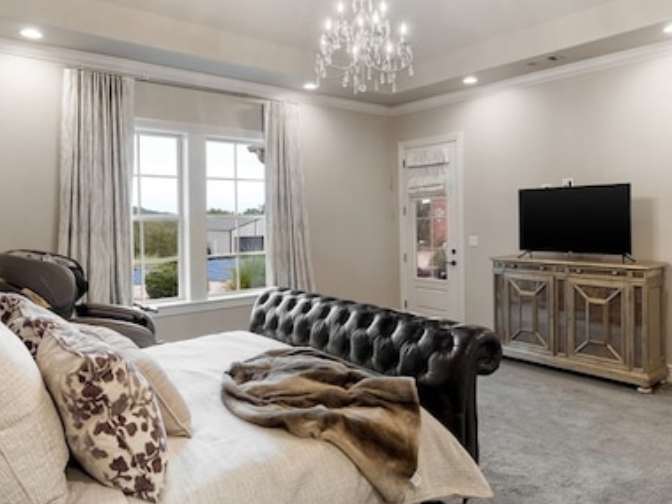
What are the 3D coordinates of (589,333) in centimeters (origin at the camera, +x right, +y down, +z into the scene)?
(213, 67, 429)

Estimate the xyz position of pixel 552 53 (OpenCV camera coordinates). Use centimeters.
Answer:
(187, -171, 428)

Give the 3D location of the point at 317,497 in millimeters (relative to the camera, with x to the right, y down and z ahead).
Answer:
(-54, 782, 1731)

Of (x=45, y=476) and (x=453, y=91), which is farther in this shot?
(x=453, y=91)

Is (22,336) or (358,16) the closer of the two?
(22,336)

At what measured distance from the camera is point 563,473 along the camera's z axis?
281 centimetres

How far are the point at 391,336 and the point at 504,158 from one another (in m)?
3.36

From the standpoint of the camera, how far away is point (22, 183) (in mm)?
4077

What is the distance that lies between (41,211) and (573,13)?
453cm

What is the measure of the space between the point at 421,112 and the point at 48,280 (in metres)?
4.22

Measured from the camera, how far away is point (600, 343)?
166 inches

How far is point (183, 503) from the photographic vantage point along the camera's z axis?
1.51 m

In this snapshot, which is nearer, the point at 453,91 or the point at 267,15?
the point at 267,15

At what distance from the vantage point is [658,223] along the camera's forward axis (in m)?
4.19

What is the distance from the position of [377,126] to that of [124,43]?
10.2 feet

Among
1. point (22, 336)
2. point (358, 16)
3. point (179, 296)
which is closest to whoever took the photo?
point (22, 336)

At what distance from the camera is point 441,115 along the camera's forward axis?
5831 millimetres

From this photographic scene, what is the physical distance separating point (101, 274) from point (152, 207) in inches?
31.4

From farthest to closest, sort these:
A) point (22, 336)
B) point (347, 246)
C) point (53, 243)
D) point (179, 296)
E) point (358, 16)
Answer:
point (347, 246), point (179, 296), point (53, 243), point (358, 16), point (22, 336)

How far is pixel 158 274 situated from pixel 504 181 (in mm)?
3496

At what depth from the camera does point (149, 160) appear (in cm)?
475

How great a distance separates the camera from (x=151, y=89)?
4620 mm

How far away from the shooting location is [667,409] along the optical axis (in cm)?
365
